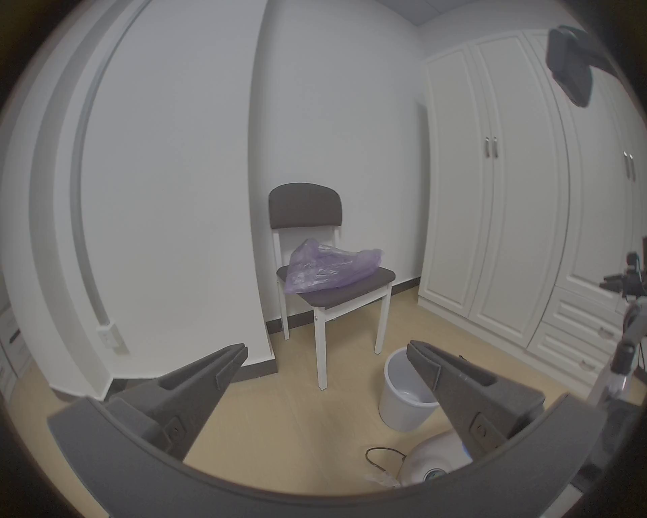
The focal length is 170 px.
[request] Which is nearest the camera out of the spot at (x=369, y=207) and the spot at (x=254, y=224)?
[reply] The spot at (x=254, y=224).
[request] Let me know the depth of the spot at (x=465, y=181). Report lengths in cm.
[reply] 74.2 centimeters.
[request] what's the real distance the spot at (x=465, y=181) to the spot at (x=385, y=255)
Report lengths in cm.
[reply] 69.3 centimeters.
